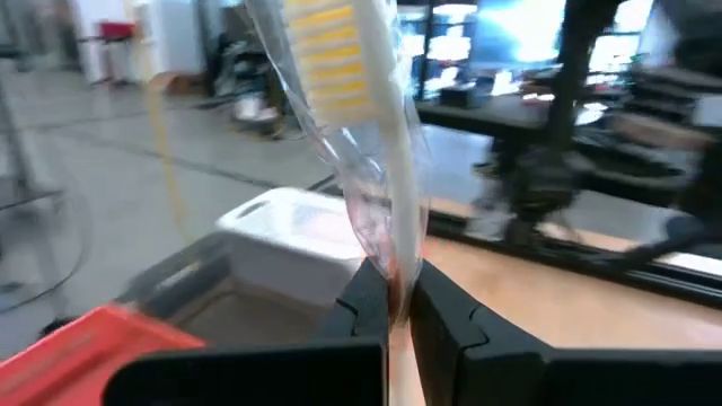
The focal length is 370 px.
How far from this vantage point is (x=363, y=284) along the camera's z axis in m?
0.086

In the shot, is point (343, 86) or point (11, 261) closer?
point (343, 86)

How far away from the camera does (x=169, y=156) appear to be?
3.553 m

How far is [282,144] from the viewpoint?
4.197 meters

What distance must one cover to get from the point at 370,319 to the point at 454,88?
109.5 centimetres

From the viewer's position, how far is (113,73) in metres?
5.453

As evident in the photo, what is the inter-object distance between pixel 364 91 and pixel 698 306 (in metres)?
0.646

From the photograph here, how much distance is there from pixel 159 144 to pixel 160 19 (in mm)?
2458

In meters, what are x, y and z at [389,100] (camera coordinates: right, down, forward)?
(0.006, -0.026, 0.089)

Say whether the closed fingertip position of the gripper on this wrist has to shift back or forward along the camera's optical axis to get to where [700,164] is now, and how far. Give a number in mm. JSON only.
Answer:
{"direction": "forward", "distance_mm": 67}

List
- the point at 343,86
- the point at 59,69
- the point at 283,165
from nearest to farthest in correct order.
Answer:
the point at 343,86 → the point at 283,165 → the point at 59,69

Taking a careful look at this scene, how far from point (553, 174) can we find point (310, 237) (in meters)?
0.380

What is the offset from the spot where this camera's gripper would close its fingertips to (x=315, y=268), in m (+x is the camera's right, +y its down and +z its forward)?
(-0.065, 0.051, 0.305)

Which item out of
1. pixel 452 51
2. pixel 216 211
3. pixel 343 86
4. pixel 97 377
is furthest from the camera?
pixel 216 211

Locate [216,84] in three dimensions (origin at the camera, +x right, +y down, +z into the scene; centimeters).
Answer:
(-218.9, -181.6, 537.8)

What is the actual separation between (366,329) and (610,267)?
2.006 feet

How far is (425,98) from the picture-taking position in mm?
1138

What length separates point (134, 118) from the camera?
466.5 cm

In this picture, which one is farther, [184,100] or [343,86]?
[184,100]

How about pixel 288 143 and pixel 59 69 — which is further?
pixel 59 69

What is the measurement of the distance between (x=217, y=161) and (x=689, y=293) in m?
3.584

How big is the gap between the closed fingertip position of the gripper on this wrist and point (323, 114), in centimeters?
5.0

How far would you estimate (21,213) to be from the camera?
7.623 ft

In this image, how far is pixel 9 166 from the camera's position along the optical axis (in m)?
2.473

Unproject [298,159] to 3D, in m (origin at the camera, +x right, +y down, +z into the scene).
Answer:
(-0.665, -0.478, 3.711)

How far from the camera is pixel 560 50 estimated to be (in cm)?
47.2

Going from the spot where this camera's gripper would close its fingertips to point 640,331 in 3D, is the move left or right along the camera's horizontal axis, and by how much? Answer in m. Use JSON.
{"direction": "right", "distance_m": 0.334}
